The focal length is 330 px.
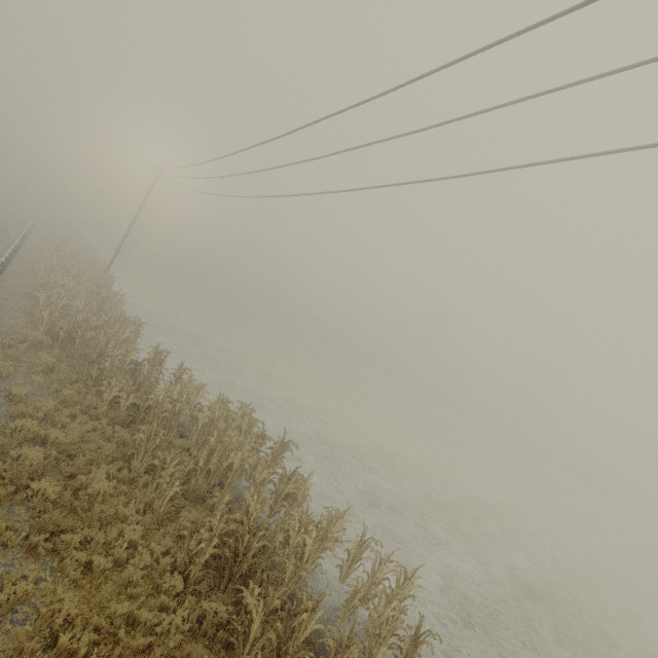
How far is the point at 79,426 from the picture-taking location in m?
10.2

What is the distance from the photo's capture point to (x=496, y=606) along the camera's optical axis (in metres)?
11.9

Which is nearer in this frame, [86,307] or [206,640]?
[206,640]

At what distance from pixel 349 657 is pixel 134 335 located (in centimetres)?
1837

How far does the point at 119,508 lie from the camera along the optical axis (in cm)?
856

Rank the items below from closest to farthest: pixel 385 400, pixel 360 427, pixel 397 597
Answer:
pixel 397 597
pixel 360 427
pixel 385 400

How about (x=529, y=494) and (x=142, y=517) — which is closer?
(x=142, y=517)

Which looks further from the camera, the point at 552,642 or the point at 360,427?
the point at 360,427

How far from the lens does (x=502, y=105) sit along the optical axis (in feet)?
19.4

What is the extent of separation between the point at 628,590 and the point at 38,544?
2775cm

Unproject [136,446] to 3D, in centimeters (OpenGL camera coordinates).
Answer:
(-574, -350, -979)

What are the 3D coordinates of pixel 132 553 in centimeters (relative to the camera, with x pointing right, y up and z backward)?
(-455, -519, -760)

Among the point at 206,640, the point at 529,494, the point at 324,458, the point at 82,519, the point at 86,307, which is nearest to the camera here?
the point at 206,640

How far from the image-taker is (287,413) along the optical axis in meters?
21.4

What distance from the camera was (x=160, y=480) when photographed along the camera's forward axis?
9.12 meters

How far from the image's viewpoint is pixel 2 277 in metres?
20.7

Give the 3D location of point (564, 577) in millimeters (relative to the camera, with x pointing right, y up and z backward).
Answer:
(11867, -12488, -16547)

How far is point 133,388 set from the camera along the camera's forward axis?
11.7 metres

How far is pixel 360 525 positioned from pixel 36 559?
10083 millimetres

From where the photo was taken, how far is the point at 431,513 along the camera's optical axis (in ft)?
55.0
